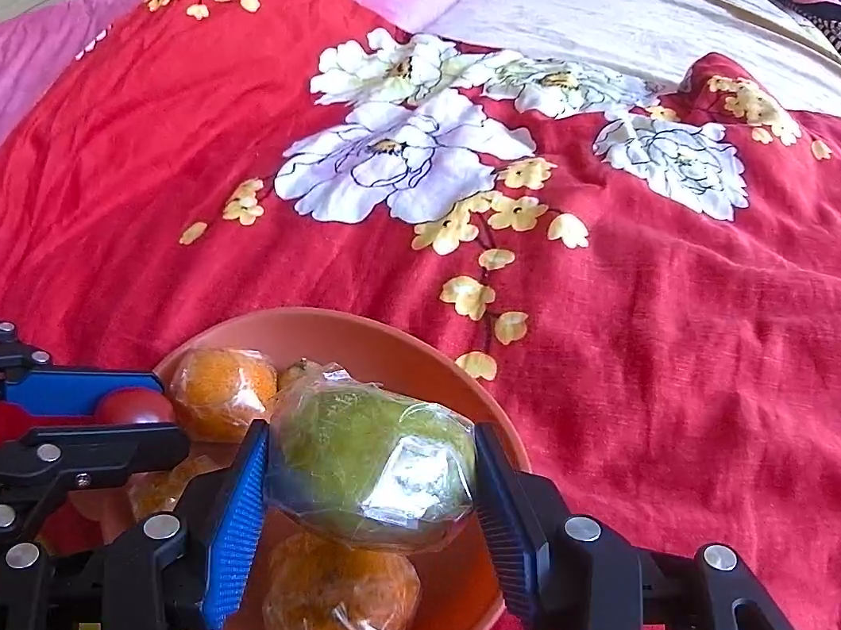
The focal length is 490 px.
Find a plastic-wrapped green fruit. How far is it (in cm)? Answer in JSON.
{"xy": [374, 469], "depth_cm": 9.2}
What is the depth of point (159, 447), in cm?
14.1
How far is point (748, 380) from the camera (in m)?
0.147
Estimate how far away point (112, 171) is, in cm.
31.7
